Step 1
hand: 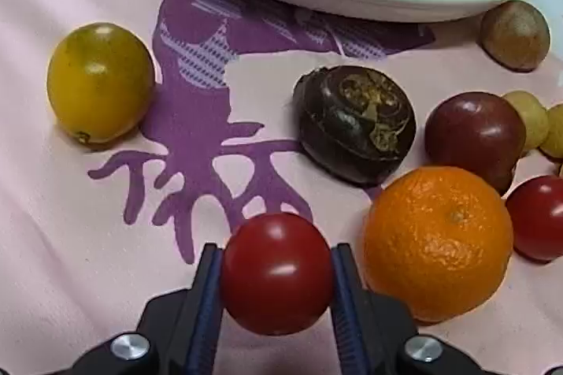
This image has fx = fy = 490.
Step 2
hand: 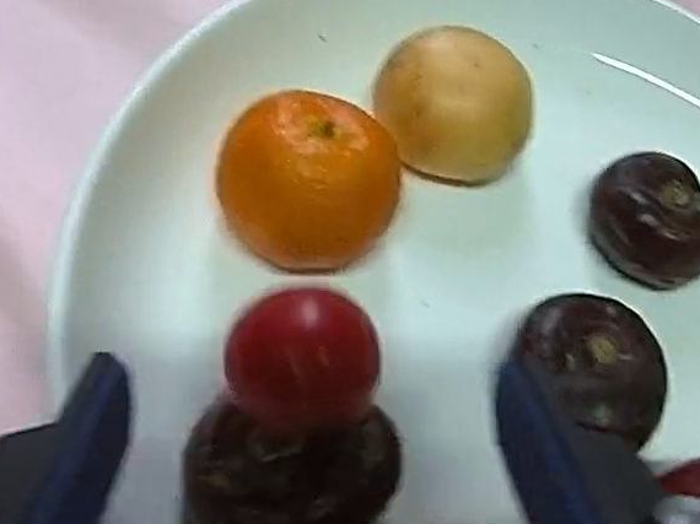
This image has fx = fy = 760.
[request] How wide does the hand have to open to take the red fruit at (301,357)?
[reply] 29 mm
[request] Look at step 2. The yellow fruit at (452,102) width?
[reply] 46 mm
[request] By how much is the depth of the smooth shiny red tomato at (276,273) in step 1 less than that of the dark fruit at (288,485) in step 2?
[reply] 31 mm
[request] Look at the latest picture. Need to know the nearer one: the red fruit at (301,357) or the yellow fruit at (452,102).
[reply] the red fruit
